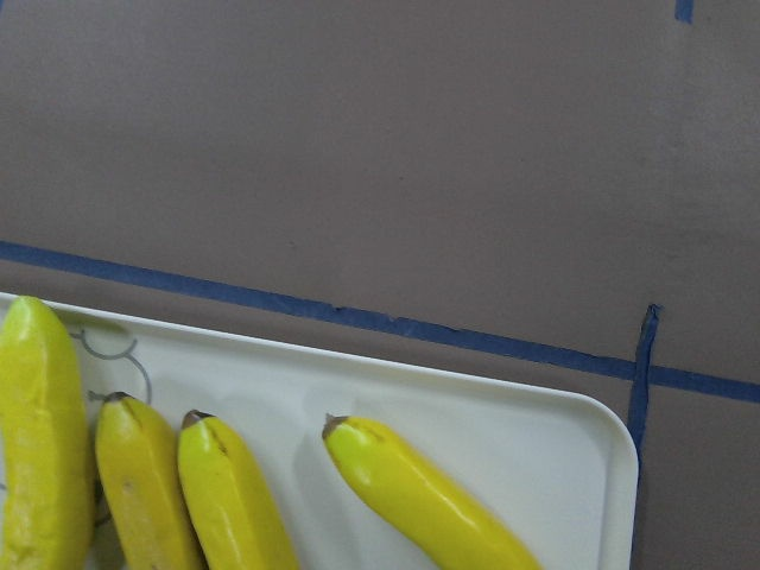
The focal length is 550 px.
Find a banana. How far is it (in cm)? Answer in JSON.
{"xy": [399, 483], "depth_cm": 25.6}
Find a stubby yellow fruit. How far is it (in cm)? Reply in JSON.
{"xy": [241, 531], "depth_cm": 24.6}
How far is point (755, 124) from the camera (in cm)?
30.9
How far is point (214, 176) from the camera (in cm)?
31.0
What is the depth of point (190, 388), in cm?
29.2
